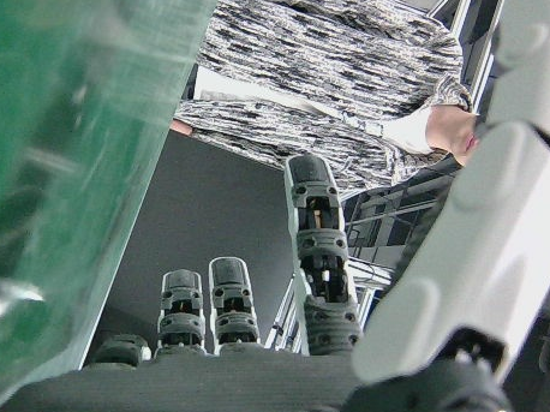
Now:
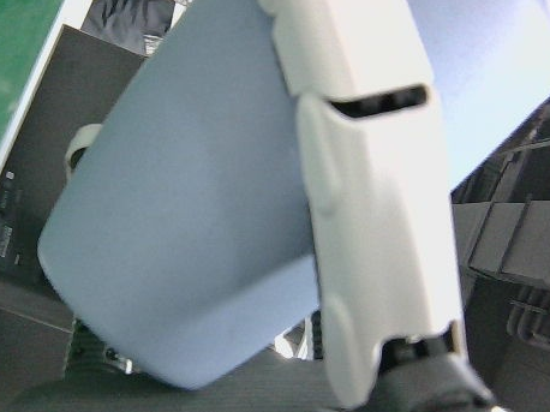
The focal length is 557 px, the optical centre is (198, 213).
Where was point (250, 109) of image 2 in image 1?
out of view
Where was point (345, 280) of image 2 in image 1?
moved
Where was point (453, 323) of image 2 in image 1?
on the gripper
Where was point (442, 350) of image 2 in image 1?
on the gripper
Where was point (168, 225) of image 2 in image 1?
out of view
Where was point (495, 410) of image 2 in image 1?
on the gripper
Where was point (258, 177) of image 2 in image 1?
out of view
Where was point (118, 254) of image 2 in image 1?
out of view
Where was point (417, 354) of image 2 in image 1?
on the gripper
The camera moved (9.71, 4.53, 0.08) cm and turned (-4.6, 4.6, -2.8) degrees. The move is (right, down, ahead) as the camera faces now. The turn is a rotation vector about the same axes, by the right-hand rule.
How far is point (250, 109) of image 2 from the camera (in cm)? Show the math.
Same point in image 1: out of view, so can't triangulate
Depth by eye ≈ 9.0 cm
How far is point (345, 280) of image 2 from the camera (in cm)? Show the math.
Same point in image 1: it moved, so can't triangulate
Depth by eye ≈ 7.3 cm
